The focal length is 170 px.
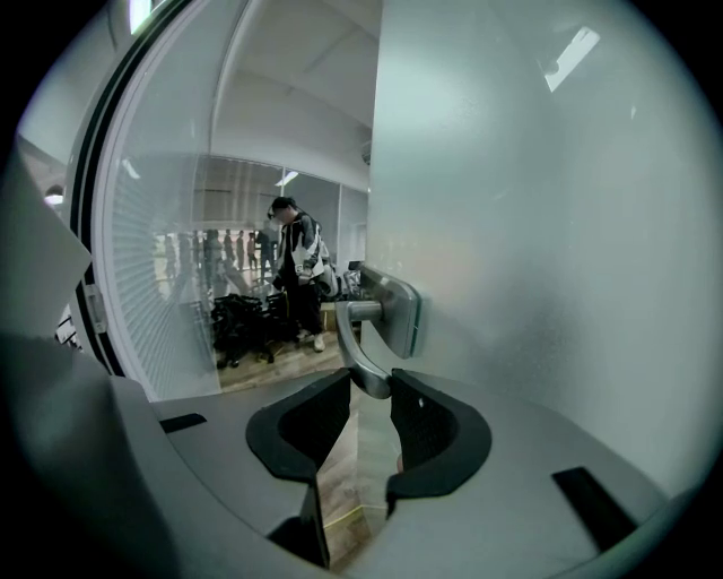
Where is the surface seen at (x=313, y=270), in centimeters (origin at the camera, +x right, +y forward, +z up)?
(-46.2, 146.7, 14.6)

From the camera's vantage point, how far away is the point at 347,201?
11.519 feet

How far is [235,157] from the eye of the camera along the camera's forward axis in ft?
5.655

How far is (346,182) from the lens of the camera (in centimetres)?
328.1

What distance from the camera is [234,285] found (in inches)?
86.22

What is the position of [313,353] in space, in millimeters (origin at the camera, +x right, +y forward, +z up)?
(-541, 1660, -686)

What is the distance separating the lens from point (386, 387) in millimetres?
94

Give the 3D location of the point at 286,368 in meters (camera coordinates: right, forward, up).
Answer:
(-0.717, 1.377, -0.732)

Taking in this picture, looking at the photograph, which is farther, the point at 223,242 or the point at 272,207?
the point at 223,242

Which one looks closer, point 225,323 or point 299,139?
point 225,323

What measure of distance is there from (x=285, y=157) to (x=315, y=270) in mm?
2289

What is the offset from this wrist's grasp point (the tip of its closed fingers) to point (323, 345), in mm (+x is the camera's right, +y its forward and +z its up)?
(-451, 1670, -582)

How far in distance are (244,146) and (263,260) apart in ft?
5.866

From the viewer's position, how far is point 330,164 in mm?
2858

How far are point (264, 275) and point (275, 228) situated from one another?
0.777 m

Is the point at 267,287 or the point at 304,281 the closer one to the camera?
the point at 304,281

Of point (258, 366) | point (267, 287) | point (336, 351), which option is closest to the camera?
point (258, 366)

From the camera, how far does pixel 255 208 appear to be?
223.1 centimetres

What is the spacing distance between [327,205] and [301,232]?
2044 millimetres

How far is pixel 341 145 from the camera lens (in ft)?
9.332

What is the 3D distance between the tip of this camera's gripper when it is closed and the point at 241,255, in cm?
285.4

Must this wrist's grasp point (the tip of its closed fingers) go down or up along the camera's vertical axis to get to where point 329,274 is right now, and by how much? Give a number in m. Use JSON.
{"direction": "up", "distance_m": 0.197}

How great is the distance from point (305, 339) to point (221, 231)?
6.390 feet

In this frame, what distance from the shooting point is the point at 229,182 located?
183.5 cm

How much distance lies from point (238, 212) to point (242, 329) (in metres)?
1.767

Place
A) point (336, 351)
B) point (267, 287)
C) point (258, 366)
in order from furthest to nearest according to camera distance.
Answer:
point (267, 287), point (336, 351), point (258, 366)
